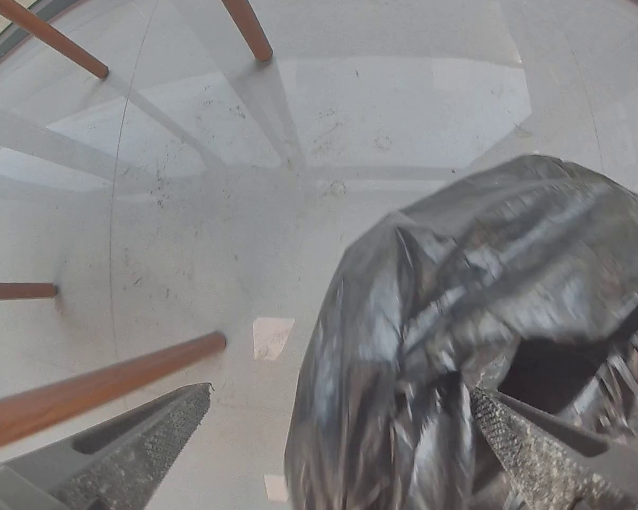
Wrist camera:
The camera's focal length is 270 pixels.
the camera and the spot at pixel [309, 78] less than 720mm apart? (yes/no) Yes.
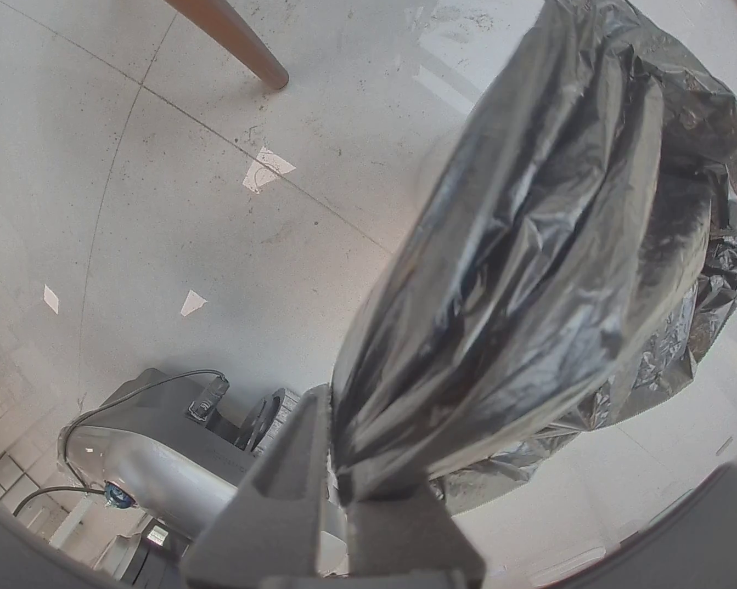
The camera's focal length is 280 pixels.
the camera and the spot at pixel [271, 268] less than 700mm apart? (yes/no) Yes.
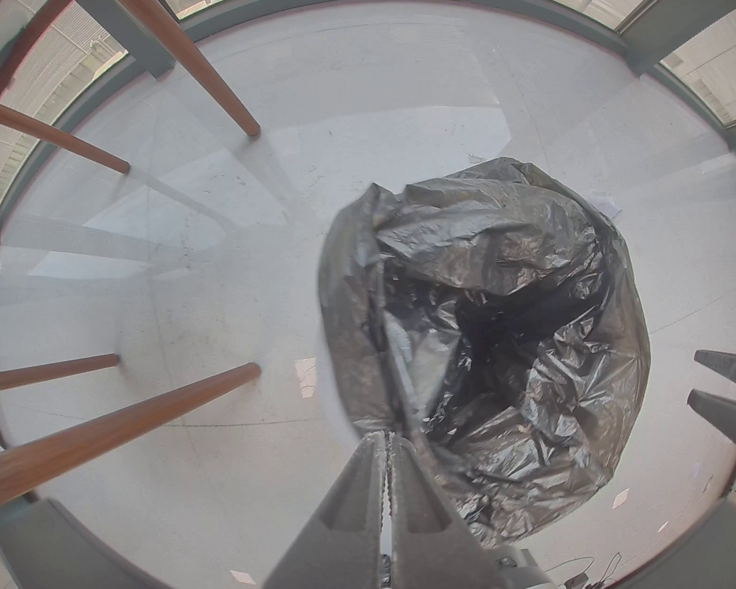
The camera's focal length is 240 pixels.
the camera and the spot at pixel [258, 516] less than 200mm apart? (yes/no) No.
